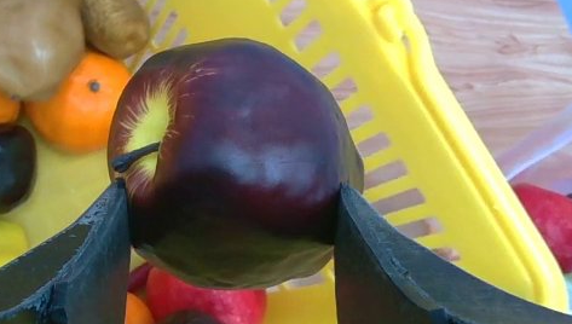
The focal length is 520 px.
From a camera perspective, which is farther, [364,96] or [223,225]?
[364,96]

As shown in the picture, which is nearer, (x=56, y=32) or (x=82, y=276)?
(x=82, y=276)

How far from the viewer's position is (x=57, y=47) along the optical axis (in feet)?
0.921

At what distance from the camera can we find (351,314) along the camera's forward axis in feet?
0.395

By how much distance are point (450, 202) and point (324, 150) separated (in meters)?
0.129

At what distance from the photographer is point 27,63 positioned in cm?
27.3

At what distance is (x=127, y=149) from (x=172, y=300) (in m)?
0.204

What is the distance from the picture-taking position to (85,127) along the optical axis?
33.3 cm

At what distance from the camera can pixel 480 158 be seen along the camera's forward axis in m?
0.231

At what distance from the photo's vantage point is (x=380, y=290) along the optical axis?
96mm

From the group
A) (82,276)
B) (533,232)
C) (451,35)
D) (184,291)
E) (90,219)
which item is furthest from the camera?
(451,35)

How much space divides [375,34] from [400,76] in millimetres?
22

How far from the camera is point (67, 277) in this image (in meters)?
0.081

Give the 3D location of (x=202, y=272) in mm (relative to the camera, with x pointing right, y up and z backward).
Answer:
(-22, -29, -139)

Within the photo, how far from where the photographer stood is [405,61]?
0.238 meters

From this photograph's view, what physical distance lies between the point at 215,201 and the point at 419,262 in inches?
1.92

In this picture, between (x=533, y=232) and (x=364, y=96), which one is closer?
(x=533, y=232)

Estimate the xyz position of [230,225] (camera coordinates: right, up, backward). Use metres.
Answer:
(-0.014, -0.015, -0.125)

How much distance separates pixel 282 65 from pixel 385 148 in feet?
0.429

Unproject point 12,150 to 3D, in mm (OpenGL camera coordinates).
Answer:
(-168, 7, -308)

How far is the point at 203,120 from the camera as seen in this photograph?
12.3 centimetres

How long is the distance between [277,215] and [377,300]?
36 millimetres

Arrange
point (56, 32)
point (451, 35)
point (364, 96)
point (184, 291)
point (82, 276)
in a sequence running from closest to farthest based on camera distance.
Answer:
1. point (82, 276)
2. point (364, 96)
3. point (56, 32)
4. point (184, 291)
5. point (451, 35)
